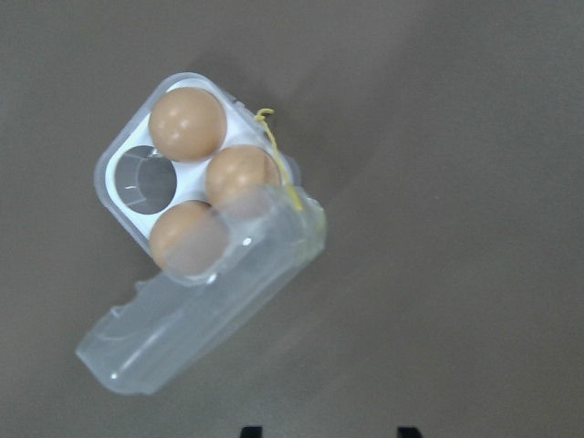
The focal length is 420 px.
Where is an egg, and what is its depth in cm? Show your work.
Pixel: (187, 123)
Endpoints: (149, 124), (226, 124)
Size in the image = 226 - 149 = 77 px
Actual size: about 4.1 cm
Distance from the camera = focal length * actual size / size in the image = 420 * 4.1 / 77 = 22.4 cm
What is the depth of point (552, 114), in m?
0.231
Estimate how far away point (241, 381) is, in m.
0.292
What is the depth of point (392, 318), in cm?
26.3
